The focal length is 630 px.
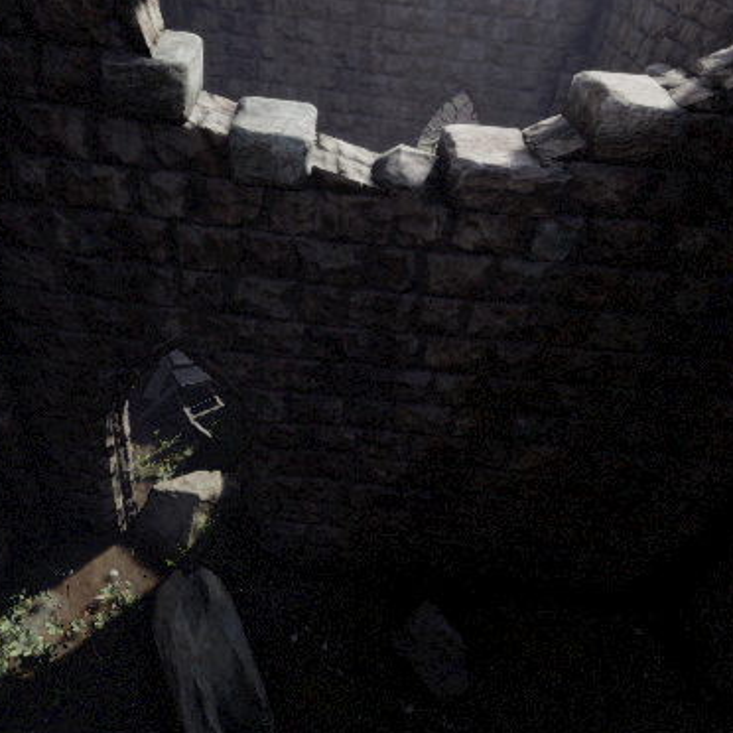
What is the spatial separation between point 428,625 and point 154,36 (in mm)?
7360

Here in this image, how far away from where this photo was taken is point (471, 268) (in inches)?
228

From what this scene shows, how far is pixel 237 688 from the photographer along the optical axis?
24.8 ft

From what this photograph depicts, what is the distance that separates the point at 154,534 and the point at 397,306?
5.17 metres

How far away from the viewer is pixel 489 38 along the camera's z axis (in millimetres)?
12937

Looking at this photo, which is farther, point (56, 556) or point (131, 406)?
point (131, 406)

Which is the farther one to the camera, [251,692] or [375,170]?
[251,692]

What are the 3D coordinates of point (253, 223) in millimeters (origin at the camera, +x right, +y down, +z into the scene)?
(-1010, -1274, 5384)

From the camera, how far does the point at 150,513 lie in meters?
8.89

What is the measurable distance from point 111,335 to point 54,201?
1.53 meters

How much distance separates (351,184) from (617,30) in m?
9.51

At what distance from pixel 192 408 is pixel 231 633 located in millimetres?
3603

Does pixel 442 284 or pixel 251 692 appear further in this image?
pixel 251 692

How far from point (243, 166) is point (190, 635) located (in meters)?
5.26

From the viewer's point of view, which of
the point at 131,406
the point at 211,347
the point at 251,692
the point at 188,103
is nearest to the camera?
the point at 188,103

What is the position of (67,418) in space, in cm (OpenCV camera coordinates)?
(-348, 60, 705)

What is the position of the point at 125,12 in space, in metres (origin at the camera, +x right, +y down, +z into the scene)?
(-1.77, -2.61, 4.19)

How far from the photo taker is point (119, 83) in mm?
4467

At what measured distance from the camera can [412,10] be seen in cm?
1244

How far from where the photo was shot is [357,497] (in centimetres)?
804

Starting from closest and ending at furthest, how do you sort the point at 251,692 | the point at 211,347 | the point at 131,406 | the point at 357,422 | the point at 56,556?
the point at 211,347 < the point at 357,422 < the point at 251,692 < the point at 56,556 < the point at 131,406

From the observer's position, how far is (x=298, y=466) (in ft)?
25.1

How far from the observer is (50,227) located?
210 inches
